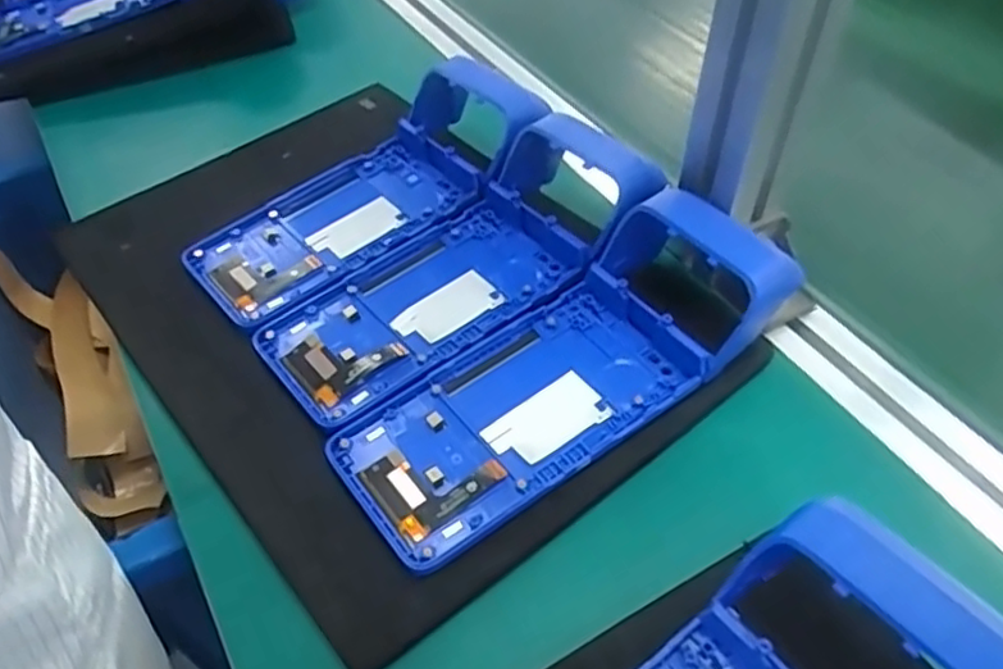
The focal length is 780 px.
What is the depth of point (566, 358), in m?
0.334
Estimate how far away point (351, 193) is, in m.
0.429
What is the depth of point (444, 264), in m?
0.380
